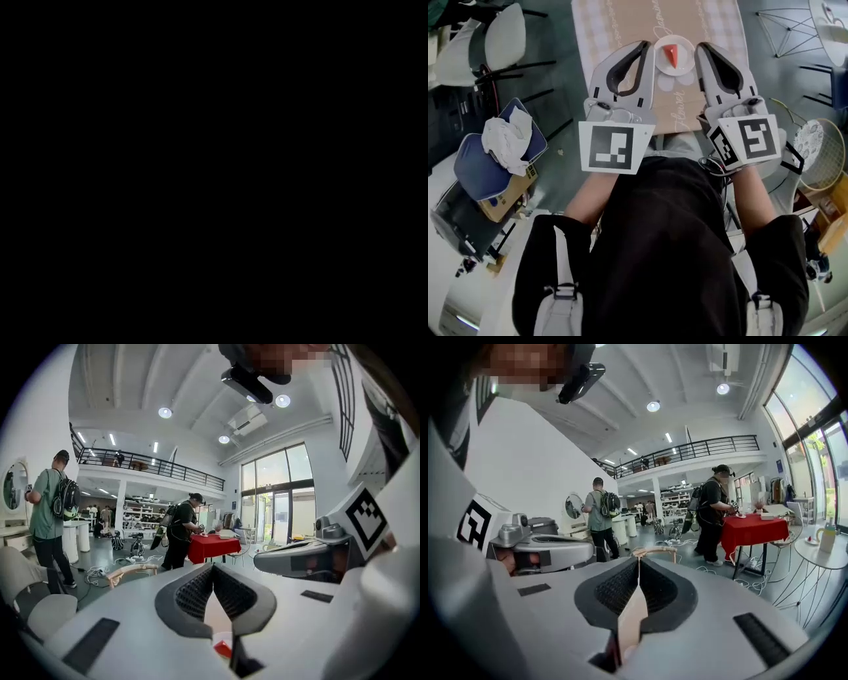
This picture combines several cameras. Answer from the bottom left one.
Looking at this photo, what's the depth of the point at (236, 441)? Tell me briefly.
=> The point at (236, 441) sits 4.6 m from the camera.
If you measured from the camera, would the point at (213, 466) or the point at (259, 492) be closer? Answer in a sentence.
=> The point at (213, 466) and the point at (259, 492) differ in depth, and the closer of them is the point at (259, 492).
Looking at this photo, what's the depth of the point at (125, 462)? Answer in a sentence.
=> The distance from the camera to the point at (125, 462) is 3.4 m.
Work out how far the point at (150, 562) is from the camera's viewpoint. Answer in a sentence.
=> The z-distance from the camera to the point at (150, 562) is 1.9 m.
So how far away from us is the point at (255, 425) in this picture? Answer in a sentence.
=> The point at (255, 425) lies at roughly 3.4 m from the camera.
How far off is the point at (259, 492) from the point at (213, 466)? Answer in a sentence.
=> The segment joining the point at (213, 466) and the point at (259, 492) has a length of 3.3 m.
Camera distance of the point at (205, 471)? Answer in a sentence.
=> From the viewpoint of this photo, the point at (205, 471) is 5.6 m away.
